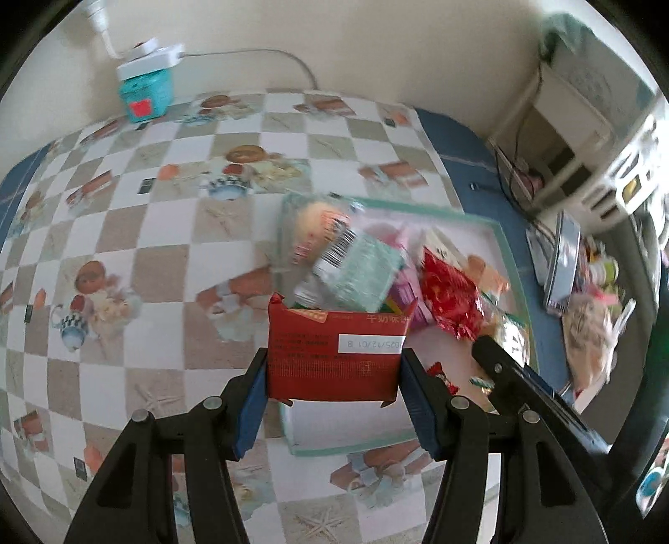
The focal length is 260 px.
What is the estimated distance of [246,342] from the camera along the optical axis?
0.207 m

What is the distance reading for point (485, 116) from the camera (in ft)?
1.438

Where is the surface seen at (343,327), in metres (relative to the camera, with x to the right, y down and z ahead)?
(0.004, 0.016, 0.100)

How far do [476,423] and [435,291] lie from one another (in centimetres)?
16.3

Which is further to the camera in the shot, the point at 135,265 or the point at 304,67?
the point at 304,67

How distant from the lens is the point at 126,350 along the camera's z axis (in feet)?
0.575

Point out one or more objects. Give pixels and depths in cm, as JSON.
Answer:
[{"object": "shallow green-rimmed tray", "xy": [508, 251], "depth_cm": 28.4}, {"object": "pale green barcoded pack", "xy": [360, 268], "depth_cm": 17.3}, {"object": "checkered cloth", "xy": [126, 251], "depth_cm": 20.7}, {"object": "shiny red wrapper", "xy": [450, 293], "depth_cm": 20.6}, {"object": "red snack packet", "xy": [335, 356], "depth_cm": 9.9}]

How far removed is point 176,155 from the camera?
0.864 feet

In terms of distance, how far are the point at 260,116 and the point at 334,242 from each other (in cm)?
29.4

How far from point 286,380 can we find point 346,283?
0.084 m

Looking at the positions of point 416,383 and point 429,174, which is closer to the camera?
point 416,383

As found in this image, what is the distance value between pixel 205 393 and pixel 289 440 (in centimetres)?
8.0

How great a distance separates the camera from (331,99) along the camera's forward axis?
14.31 inches

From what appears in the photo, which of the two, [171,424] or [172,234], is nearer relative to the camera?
[171,424]

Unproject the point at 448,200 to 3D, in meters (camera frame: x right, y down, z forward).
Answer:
(0.167, -0.126, 0.330)

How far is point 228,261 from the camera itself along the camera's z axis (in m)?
0.230

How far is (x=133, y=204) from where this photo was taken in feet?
0.743

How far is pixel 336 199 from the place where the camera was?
9.28 inches
